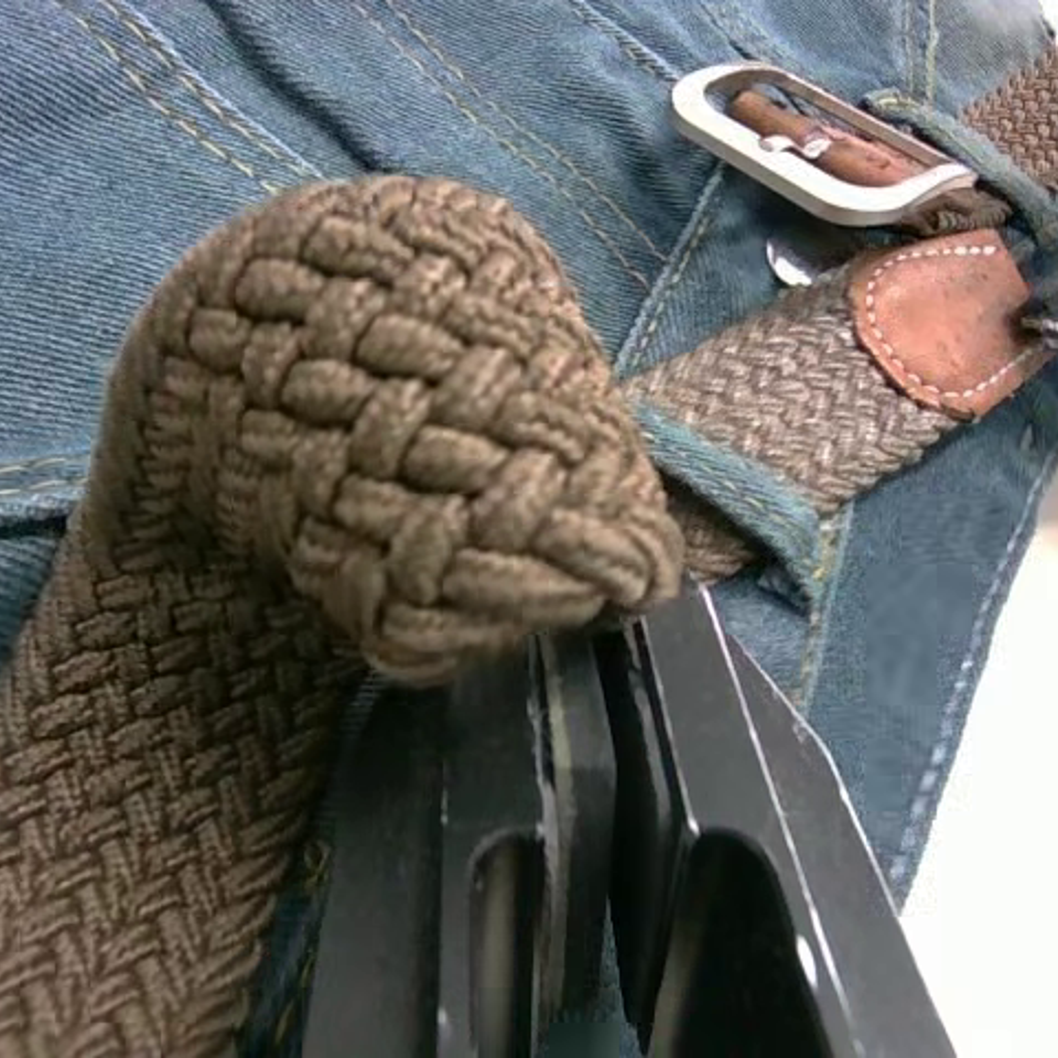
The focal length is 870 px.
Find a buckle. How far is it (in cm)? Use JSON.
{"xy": [781, 164], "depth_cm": 13.1}
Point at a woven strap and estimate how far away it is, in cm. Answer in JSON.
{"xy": [369, 450], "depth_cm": 5.6}
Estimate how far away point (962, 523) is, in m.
0.139
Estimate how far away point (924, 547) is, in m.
0.132
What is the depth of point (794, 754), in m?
0.064
